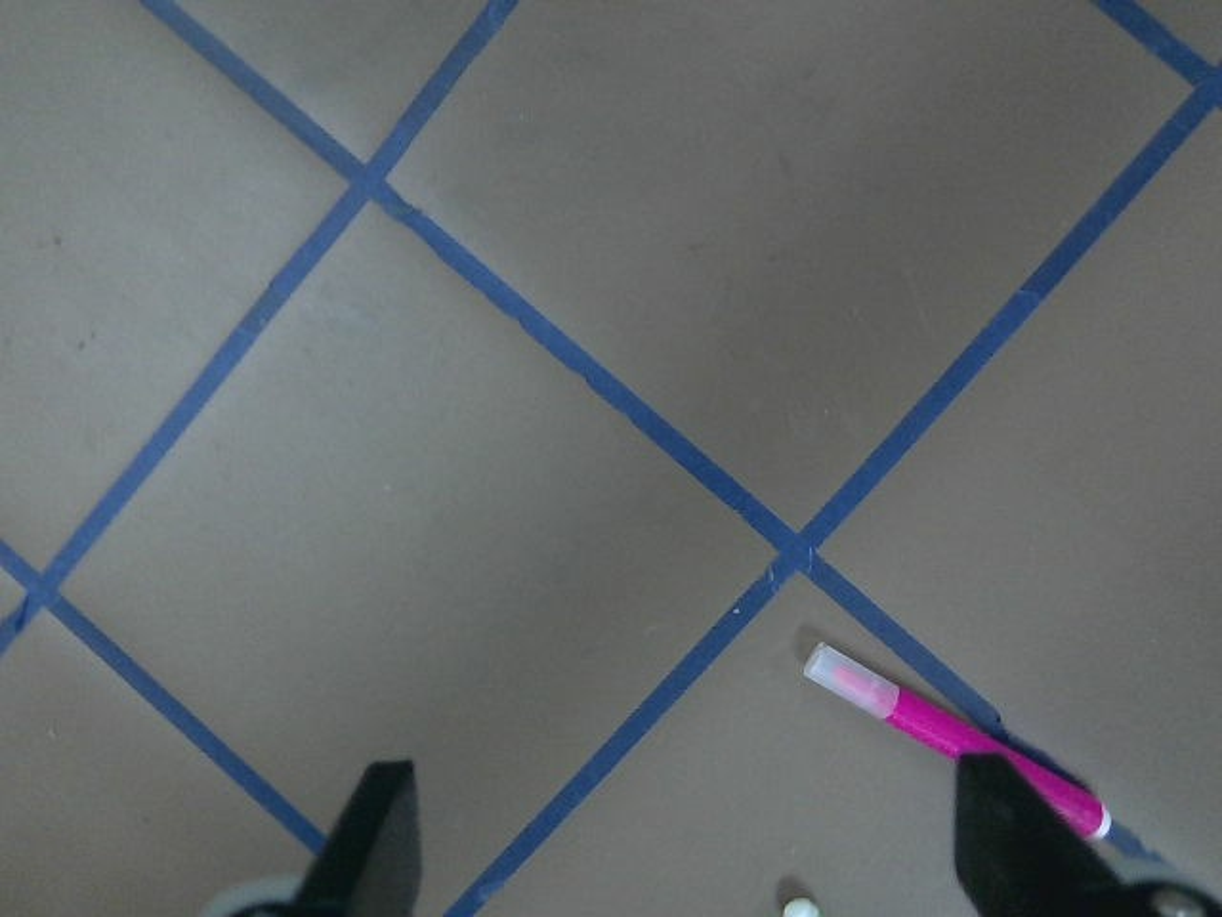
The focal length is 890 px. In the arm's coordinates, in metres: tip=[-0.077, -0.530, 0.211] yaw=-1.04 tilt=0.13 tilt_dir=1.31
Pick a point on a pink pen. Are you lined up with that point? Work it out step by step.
Pink pen: at (955, 736)
Going straight down, the gripper lands at: (692, 585)
Gap right in the picture ≈ 0.105 m
Gap up in the picture ≈ -0.059 m
Picture right, in the arm's axes = (cos(yaw), sin(yaw)) = (cos(-1.04), sin(-1.04)) = (0.506, -0.862)
Picture up, in the arm's axes = (-sin(yaw), cos(yaw)) = (0.862, 0.506)
Move = gap right × picture right + gap up × picture up = 0.105 × (0.506, -0.862) + (-0.059) × (0.862, 0.506) = (0.002, -0.120) m
Goal = tip + move = (-0.077, -0.530) + (0.002, -0.120) = (-0.075, -0.650) m
Length of the move = √(0.002² + (-0.120)²) = 0.120 m
Lined up (within 0.02 m)? 0.120 ≥ 0.02, so no
